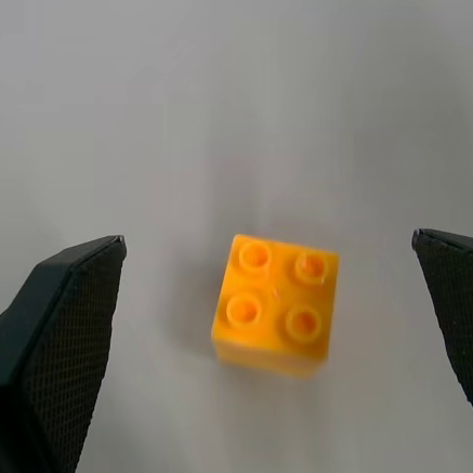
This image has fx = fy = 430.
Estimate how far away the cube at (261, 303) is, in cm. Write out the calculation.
True size: about 3.3 cm
Edges: (219, 296), (333, 317)
Apparent size = sqrt((333 - 219)^2 + (317 - 296)^2) = 116 px
Distance = focal length * true size / apparent size = 430 * 3.3 / 116 = 12.2 cm
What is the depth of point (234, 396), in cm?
14.1
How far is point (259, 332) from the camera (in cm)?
12.1
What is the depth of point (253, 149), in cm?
19.4
